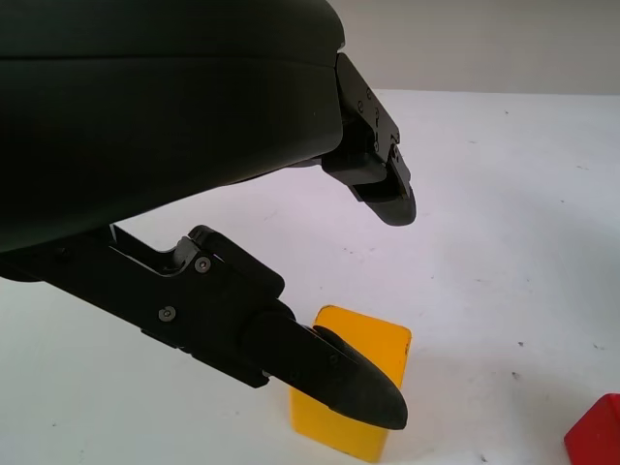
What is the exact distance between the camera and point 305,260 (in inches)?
11.35

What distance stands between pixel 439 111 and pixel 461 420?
42.2 centimetres

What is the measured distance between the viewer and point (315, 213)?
1.093ft

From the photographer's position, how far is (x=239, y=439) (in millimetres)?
189

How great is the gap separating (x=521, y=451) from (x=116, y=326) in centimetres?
23.8

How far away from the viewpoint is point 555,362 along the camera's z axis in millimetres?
223

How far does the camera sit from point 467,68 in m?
0.544

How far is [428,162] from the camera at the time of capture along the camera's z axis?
409mm

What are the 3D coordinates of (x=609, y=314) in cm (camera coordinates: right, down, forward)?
(20.0, 5.6, 25.1)

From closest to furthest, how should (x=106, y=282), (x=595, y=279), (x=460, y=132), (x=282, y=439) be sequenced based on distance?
1. (x=106, y=282)
2. (x=282, y=439)
3. (x=595, y=279)
4. (x=460, y=132)

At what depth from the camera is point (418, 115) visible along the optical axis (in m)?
0.505

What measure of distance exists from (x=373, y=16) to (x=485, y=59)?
178mm

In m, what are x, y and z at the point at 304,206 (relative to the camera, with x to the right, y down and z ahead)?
(-0.004, -0.020, 0.340)

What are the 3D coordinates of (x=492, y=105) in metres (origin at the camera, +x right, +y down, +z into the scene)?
(0.262, -0.178, 0.540)

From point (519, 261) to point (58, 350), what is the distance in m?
0.323

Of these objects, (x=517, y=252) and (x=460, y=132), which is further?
(x=460, y=132)

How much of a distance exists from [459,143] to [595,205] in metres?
0.151

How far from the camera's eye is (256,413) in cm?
19.9

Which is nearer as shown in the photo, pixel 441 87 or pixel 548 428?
pixel 548 428

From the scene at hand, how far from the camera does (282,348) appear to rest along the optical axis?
9.2cm

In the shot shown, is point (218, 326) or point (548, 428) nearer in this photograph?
point (218, 326)

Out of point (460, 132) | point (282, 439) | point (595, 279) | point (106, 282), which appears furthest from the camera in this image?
point (460, 132)

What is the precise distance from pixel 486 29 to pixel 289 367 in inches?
22.11
